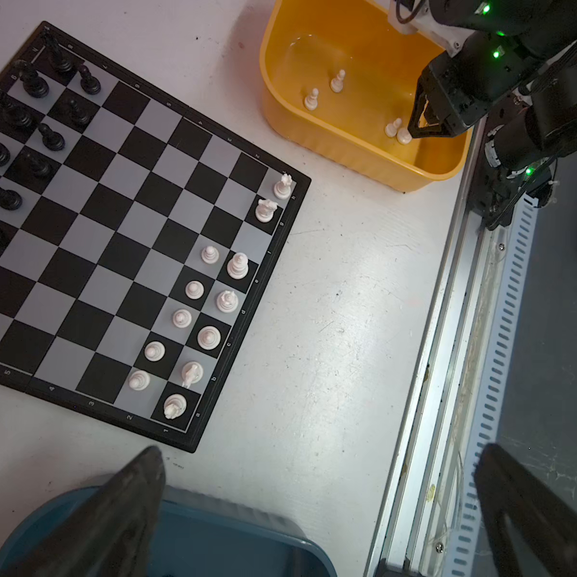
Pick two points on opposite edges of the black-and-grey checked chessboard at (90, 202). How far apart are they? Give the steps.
True span ≈ 28.2 cm
Endpoints: (12, 386), (143, 80)
Span in the image = √((143 - 12)² + (386 - 80)²) = 333 px
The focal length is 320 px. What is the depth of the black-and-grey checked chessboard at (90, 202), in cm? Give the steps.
Depth = focal length × true span / span in the image = 320 × 28.2 / 333 = 27.1 cm
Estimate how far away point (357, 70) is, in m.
0.414
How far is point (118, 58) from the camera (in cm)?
33.0
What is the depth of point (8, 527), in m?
0.256
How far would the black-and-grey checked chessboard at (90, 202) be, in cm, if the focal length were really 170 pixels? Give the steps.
Depth = focal length × true span / span in the image = 170 × 28.2 / 333 = 14.4 cm
